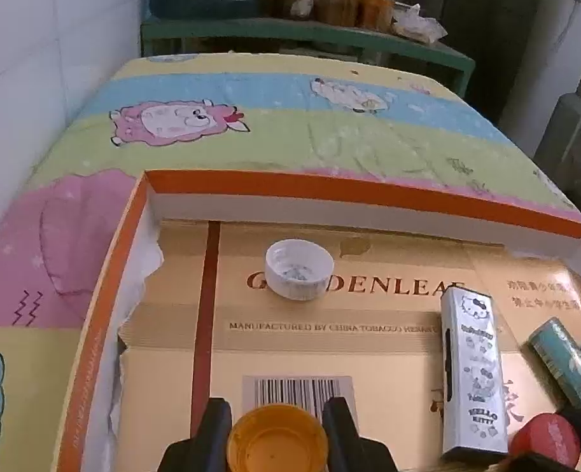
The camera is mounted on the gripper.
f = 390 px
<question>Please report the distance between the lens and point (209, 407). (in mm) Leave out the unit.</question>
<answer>105</answer>
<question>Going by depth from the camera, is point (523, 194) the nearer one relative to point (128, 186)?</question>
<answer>No.</answer>
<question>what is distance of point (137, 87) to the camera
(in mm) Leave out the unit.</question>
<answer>396</answer>
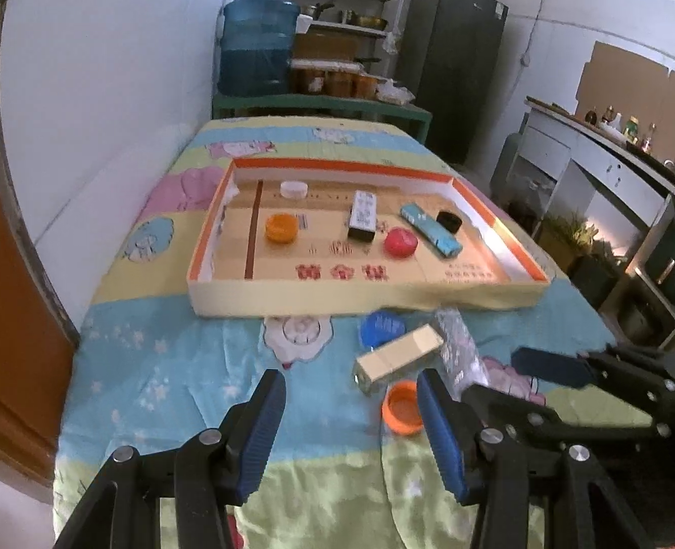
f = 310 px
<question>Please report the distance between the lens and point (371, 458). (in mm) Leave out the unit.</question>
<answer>143</answer>
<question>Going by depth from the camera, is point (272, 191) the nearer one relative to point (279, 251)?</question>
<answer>No.</answer>
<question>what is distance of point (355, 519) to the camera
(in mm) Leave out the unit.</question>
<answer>116</answer>
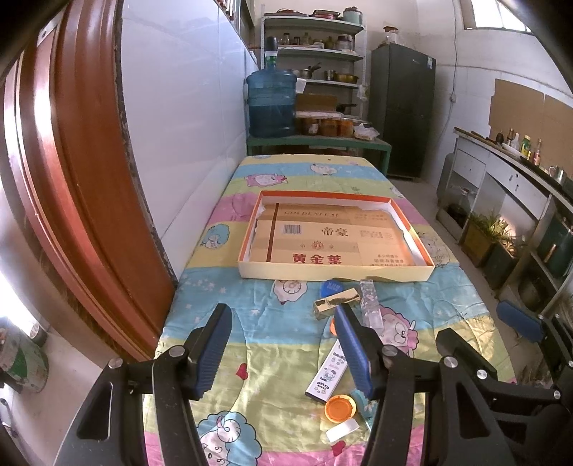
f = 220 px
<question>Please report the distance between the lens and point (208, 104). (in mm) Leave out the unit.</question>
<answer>410</answer>
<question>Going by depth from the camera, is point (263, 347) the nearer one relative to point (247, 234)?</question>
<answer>Yes.</answer>
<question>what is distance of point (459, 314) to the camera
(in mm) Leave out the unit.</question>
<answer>248</answer>
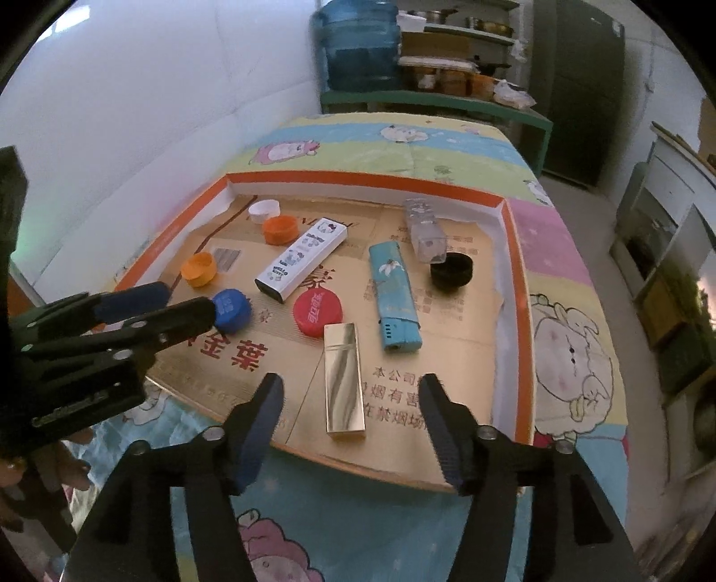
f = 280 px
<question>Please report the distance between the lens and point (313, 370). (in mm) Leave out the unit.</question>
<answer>155</answer>
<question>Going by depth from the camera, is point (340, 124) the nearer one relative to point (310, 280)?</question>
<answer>No.</answer>
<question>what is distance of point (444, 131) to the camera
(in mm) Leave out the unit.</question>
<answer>426</answer>
